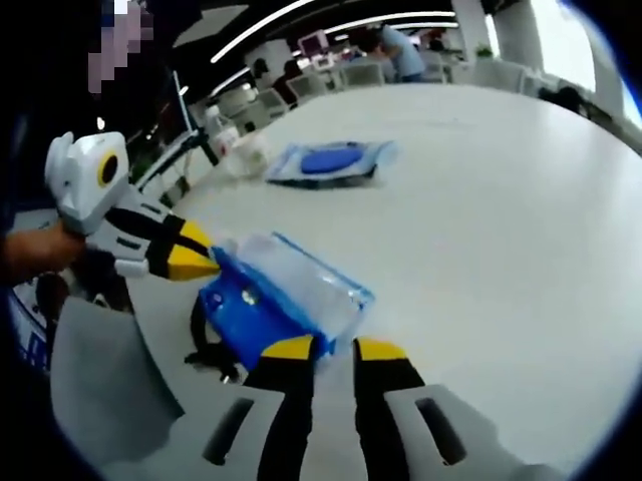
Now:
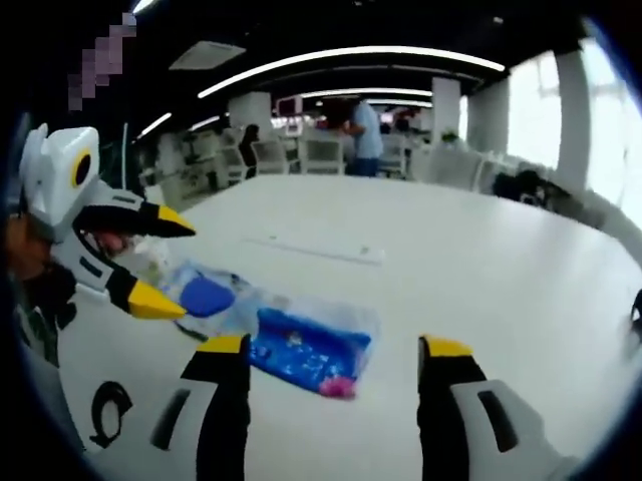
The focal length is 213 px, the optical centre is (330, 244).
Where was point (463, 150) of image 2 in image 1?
[502, 63]
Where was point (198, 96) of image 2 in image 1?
[211, 61]
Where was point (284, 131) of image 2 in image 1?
[314, 68]
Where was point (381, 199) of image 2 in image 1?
[447, 94]
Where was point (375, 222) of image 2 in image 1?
[452, 106]
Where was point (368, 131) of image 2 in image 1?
[405, 50]
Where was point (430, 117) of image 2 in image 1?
[459, 37]
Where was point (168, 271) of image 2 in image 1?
[273, 158]
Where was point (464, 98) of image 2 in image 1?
[489, 17]
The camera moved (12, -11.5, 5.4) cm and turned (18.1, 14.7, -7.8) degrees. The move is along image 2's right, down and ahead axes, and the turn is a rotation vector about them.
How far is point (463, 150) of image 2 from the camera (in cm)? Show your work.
Match in image 1: (502, 63)
Lens distortion: too large to triangulate
Estimated depth ~ 123.1 cm
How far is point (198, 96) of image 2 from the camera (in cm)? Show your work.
Match in image 1: (211, 61)
Lens distortion: too large to triangulate
Estimated depth ~ 372.0 cm
